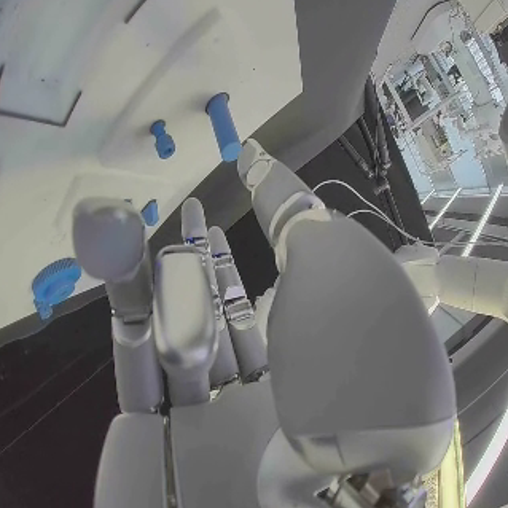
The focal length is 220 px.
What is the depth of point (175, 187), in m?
0.232
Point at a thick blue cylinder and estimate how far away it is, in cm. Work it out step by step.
Location: (217, 109)
Edges: (215, 96), (232, 162)
Size in pixels = sqrt((232 - 215)**2 + (162 - 96)**2) = 68 px
Real size ~ 4.7 cm
Depth = focal length * real size / size in pixels = 220 * 4.7 / 68 = 15.2 cm
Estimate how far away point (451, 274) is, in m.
0.340
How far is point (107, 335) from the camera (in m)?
0.631
